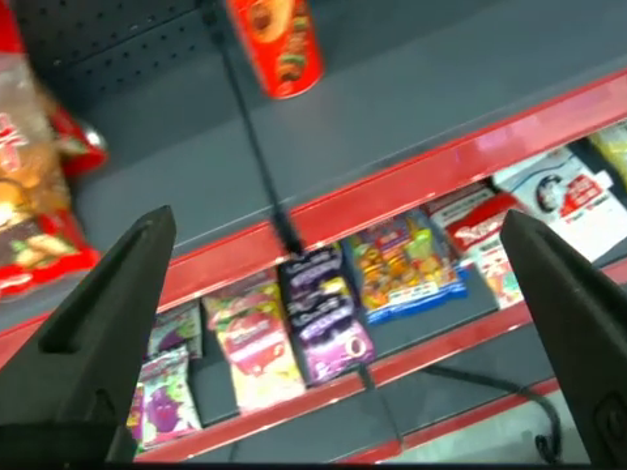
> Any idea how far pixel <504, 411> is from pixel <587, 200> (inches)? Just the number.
21.1
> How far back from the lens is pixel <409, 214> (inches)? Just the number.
30.0
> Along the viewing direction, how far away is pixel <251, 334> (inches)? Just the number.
28.2
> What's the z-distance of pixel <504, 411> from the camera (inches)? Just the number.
38.3
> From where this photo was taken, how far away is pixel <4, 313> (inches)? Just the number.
14.6
